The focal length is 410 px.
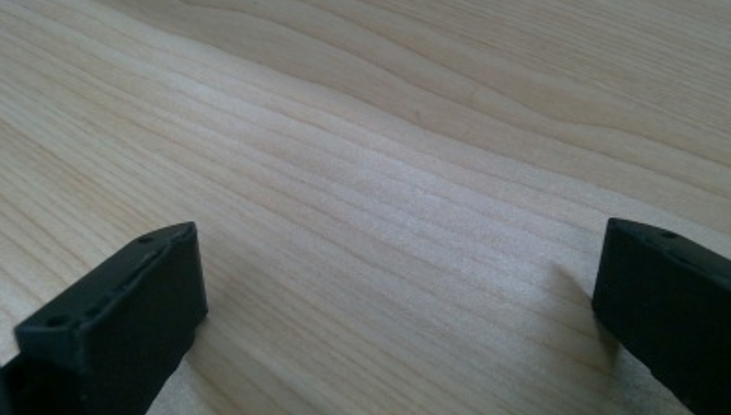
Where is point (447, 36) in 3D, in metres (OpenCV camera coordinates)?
(0.028, -0.059, 0.139)

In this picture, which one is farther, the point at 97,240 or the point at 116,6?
the point at 116,6

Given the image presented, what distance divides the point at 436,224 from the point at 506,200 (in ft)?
0.070

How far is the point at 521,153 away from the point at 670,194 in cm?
4.1

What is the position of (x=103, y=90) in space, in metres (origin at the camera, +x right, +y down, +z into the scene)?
(-0.084, -0.037, 0.128)

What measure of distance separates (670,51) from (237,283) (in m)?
0.157

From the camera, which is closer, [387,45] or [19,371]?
[19,371]

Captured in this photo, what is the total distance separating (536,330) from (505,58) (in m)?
0.088

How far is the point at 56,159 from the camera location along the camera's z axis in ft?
0.381

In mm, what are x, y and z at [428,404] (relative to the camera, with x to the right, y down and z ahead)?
(14, 43, 88)

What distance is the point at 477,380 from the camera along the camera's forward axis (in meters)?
0.090

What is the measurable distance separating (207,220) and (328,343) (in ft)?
0.151

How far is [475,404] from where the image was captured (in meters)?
0.088

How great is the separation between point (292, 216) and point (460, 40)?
0.085 meters

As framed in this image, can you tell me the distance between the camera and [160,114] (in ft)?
0.404

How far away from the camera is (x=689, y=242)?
71 millimetres

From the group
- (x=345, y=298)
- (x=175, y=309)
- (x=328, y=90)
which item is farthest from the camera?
(x=328, y=90)

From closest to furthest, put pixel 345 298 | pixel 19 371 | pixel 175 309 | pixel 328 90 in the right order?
pixel 19 371
pixel 175 309
pixel 345 298
pixel 328 90

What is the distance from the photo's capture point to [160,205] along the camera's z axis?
0.360 ft

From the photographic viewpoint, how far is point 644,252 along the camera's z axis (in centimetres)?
7.2

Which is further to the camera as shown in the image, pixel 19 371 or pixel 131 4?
pixel 131 4

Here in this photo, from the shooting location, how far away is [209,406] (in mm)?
88

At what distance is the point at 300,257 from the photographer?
0.103 m
